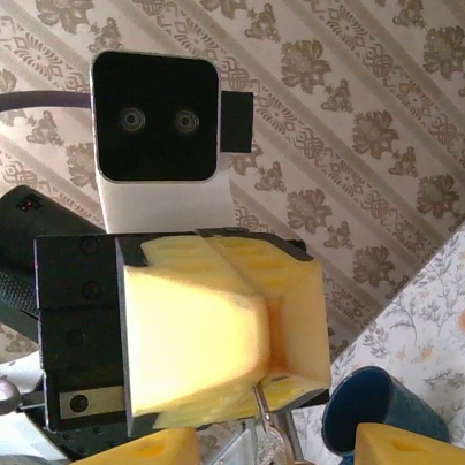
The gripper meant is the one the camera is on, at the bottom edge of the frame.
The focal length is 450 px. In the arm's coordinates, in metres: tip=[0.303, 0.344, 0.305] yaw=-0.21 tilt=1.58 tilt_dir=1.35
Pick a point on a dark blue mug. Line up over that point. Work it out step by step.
Dark blue mug: at (368, 396)
Where the gripper would land: (277, 447)
Offset right in the image ≈ -0.101 m, after correcting for the viewing angle (in raw pixels, the point is right of the landing spot)
Offset up in the image ≈ 0.293 m
Image right, in the arm's axes = (cos(yaw), sin(yaw)) = (cos(-0.21), sin(-0.21)) = (0.978, -0.208)
Image up, in the arm's axes = (-sin(yaw), cos(yaw)) = (0.208, 0.978)
Move = offset right × image right + offset up × image up = -0.101 × (0.978, -0.208) + 0.293 × (0.208, 0.978) = (-0.038, 0.308) m
New position = tip + move = (0.303, 0.344) + (-0.038, 0.308) = (0.265, 0.652) m
Length of the move = √((-0.038)² + 0.308²) = 0.310 m
Already lined up (within 0.02 m)? 0.310 ≥ 0.02, so no
